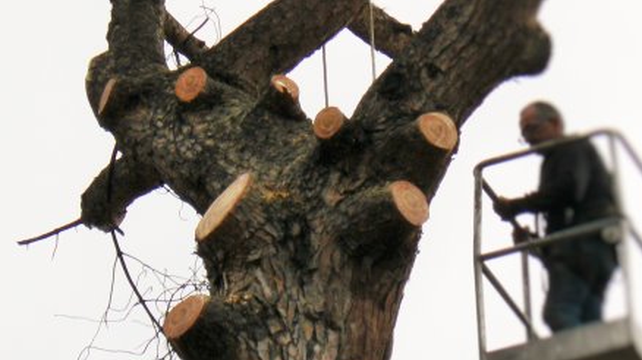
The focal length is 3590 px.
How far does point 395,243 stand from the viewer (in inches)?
564

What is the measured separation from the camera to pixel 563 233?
12.4 metres

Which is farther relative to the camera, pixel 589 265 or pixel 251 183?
pixel 251 183

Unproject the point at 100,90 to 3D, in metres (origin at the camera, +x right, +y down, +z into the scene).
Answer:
(-1.06, -0.43, 17.26)

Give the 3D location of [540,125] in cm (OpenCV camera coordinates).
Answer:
(82, -20, 1336)

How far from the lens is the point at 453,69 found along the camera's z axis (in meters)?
14.4

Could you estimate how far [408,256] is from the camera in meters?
14.6

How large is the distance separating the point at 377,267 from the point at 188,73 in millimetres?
2382

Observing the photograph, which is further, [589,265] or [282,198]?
[282,198]

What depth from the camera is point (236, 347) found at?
13.8m

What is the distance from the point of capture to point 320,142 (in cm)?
1487

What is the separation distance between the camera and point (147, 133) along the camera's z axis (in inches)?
645

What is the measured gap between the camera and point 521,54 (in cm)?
1419

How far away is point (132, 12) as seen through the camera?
1821cm

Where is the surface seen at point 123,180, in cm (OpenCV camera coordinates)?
(-103, 0, 1875)

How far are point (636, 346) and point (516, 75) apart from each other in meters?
3.24

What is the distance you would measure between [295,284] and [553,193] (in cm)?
165

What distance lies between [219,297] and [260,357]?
61 centimetres

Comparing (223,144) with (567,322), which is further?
(223,144)

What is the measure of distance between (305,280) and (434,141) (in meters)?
0.78

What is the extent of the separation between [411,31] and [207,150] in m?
5.37
